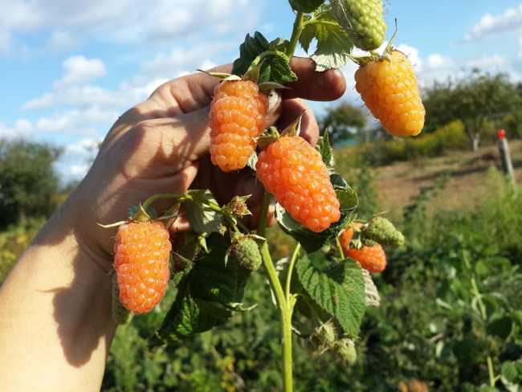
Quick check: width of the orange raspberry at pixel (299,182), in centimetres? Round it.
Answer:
~2 centimetres.
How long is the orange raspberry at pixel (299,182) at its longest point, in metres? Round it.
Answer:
~0.04 metres.
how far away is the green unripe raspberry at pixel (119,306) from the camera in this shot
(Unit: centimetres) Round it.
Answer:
~29 centimetres.
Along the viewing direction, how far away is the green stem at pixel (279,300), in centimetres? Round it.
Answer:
~31 centimetres.
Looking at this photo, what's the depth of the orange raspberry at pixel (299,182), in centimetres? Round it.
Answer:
~26 centimetres.
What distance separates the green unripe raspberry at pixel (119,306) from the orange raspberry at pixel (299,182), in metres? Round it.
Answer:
~0.09 metres.
